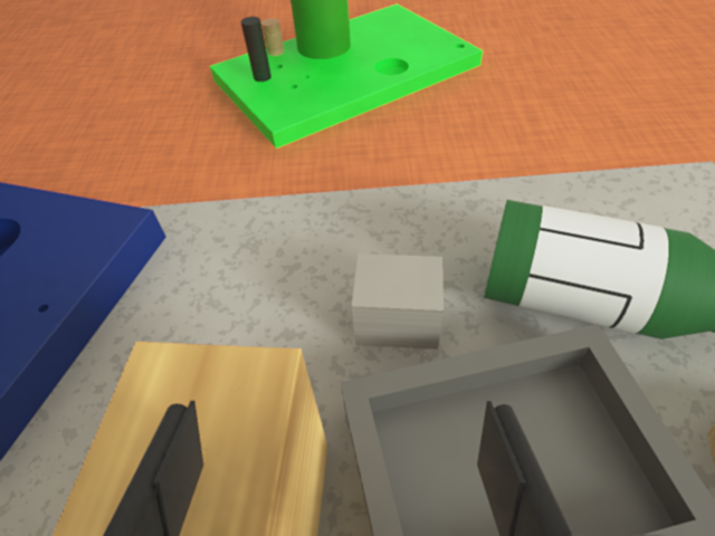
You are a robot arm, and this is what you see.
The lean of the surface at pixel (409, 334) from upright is 0°.
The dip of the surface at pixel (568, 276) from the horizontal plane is 55°.
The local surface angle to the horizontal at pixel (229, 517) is 0°.
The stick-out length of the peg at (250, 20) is 0.040 m.
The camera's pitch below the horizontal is 50°.
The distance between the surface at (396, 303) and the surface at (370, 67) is 0.227 m.
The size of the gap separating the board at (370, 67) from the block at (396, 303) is 0.134 m.
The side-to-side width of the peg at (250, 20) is 0.013 m.
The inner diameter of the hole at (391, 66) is 0.025 m.
